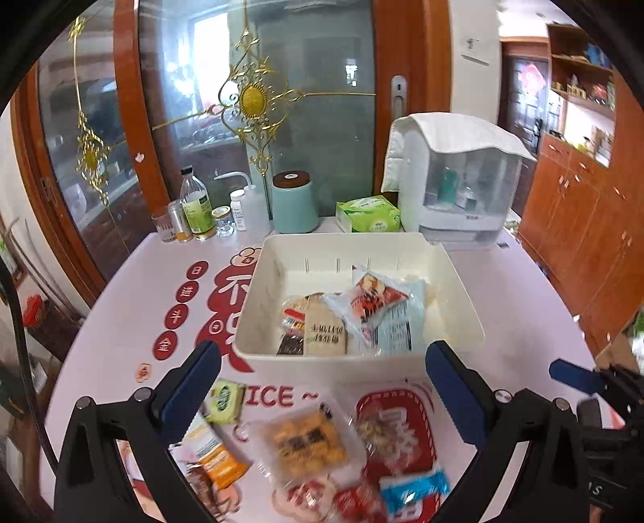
In camera coordinates, the spot at <125, 318> has a depth of 40.2 cm.
Between the spot at <176, 414> and the spot at <365, 209>, the one that lies farther from the camera is the spot at <365, 209>.
Checking the spot at <341, 106> against the spot at <409, 122>, the farther from the camera turns out to be the spot at <341, 106>.
The depth of the spot at <271, 408> is 28.7 cm.
The distance from the camera to the spot at <432, 231> is 47.6 cm.
The 3D distance between the spot at <432, 231> and the spot at <341, 106> comes to 35.9 cm.
